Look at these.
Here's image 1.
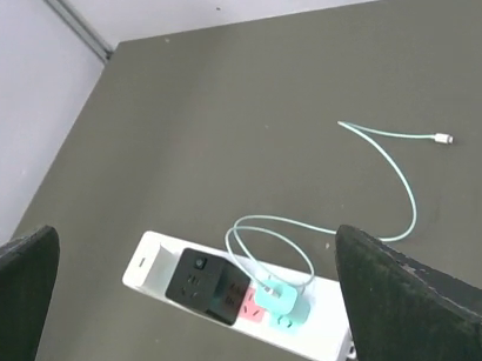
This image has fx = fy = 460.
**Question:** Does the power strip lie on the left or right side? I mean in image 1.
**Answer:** right

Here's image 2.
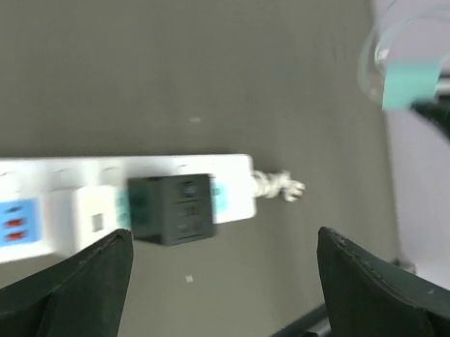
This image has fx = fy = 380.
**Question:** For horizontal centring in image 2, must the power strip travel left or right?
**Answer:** right

